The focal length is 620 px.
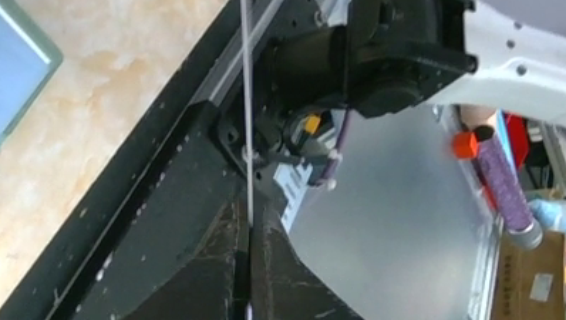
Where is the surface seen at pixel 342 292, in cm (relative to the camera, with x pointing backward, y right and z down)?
(-55.3, 5.1, 11.7)

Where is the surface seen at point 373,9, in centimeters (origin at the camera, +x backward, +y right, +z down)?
(-40.6, 5.9, -9.9)

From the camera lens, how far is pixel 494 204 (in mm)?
946

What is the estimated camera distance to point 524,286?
9.023ft

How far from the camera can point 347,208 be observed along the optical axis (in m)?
0.579

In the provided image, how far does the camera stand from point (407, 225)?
2.263ft

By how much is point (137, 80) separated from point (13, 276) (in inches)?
5.53

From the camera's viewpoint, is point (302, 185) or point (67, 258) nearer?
point (67, 258)

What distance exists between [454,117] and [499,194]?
0.146 meters

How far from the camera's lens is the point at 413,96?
40.4 cm

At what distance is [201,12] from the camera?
435mm

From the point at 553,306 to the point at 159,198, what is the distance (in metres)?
2.633

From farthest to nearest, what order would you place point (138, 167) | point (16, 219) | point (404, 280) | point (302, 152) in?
point (404, 280) > point (302, 152) > point (138, 167) > point (16, 219)

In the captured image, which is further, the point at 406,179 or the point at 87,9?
the point at 406,179

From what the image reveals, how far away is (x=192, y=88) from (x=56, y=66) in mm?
119

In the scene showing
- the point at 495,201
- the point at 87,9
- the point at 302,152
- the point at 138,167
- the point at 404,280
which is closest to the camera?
the point at 87,9

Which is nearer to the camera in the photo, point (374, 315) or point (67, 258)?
point (67, 258)

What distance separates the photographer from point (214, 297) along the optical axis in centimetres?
8.8

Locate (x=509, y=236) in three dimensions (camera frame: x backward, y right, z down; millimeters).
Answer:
(-962, 345, 117)

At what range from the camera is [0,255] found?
0.289 m

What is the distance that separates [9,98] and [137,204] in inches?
4.09

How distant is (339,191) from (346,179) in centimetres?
1.8

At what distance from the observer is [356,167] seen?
0.603m
